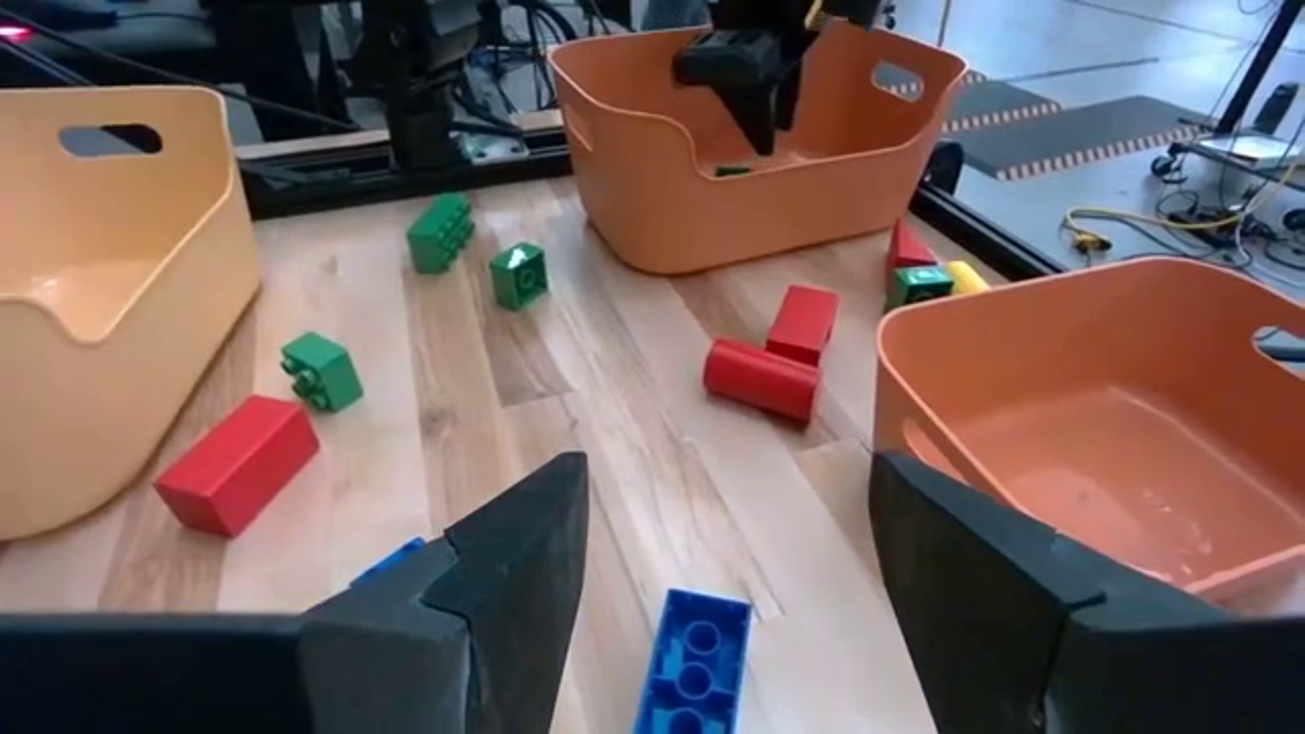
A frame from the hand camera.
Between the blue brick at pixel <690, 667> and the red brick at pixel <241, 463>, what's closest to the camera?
blue brick
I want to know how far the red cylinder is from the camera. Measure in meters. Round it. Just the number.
0.35
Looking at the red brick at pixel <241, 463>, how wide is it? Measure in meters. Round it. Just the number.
0.04
